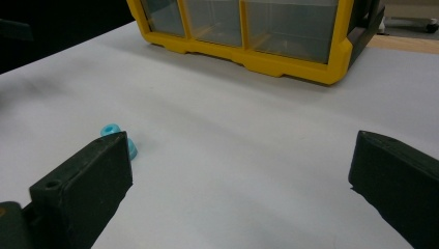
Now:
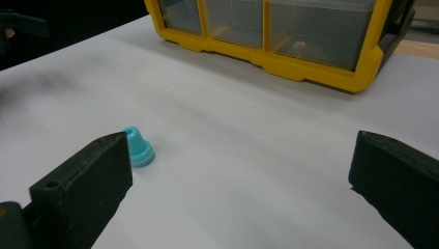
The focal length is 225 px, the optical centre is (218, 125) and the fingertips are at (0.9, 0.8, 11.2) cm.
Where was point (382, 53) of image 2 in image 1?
[351, 45]
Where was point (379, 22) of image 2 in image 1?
[345, 15]
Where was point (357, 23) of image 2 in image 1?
[328, 18]
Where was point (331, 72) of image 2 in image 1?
[307, 66]
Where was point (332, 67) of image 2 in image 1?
[308, 62]
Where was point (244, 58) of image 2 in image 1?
[226, 57]
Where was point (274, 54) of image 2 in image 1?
[254, 52]
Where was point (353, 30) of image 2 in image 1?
[325, 25]
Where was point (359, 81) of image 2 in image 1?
[333, 73]
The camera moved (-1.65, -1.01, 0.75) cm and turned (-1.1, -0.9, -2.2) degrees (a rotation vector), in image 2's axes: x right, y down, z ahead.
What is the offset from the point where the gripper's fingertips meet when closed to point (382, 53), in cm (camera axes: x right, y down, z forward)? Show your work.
Same point in image 1: (351, 45)
Lens distortion: small
Corrected for the turn = (351, 45) rotated by (1.1, 0.9, 2.2) degrees = (360, 45)
Parallax in x = 360 - 382 = -22 px
Pixels from centre = 360 - 218 = 142 px
Depth = (focal length * move right - pixels from centre * move ahead) / parallax = (225 * (-1.65) - 142 * 0.75) / (-22) = (-371.25 - 106.5) / (-22) = -477.75 / (-22) = 21.7 cm
Right of the camera ≈ 16.0 cm
Down from the camera ≈ -7.0 cm
Offset = (right, down, depth) - fingertips = (16.0, -7.0, 21.7) - (0.9, 0.8, 11.2) = (15.1, -7.8, 10.5) cm
Would closing now pinch that exact spot? no
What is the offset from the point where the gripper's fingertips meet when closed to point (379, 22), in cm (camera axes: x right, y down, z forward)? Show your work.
Same point in image 1: (345, 15)
Lens distortion: small
Corrected for the turn = (345, 15) rotated by (1.1, 0.9, 2.2) degrees = (355, 14)
Parallax in x = 355 - 379 = -24 px
Pixels from centre = 355 - 218 = 137 px
Depth = (focal length * move right - pixels from centre * move ahead) / parallax = (225 * (-1.65) - 137 * 0.75) / (-24) = (-371.25 - 102.75) / (-24) = -474 / (-24) = 19.8 cm
Right of the camera = (x - centre x) * depth / focal length = (379 - 218) * 19.8 / 225 = 14.2 cm
Down from the camera = (y - centre y) * depth / focal length = (22 - 125) * 19.8 / 225 = -9.1 cm
Offset = (right, down, depth) - fingertips = (14.2, -9.1, 19.8) - (0.9, 0.8, 11.2) = (13.3, -9.9, 8.6) cm
Would closing now pinch that exact spot? no
